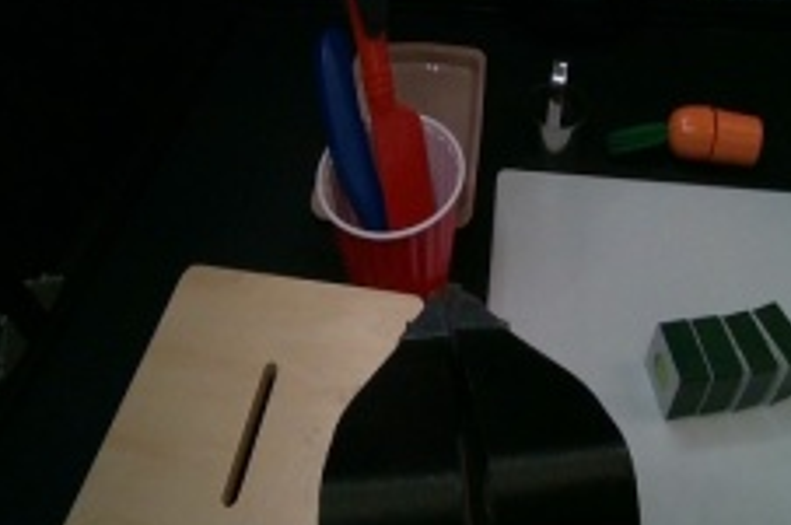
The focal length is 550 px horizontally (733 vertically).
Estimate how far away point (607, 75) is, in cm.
57.7
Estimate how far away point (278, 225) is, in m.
0.475
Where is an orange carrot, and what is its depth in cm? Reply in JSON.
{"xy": [705, 131], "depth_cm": 47.7}
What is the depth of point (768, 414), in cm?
35.9
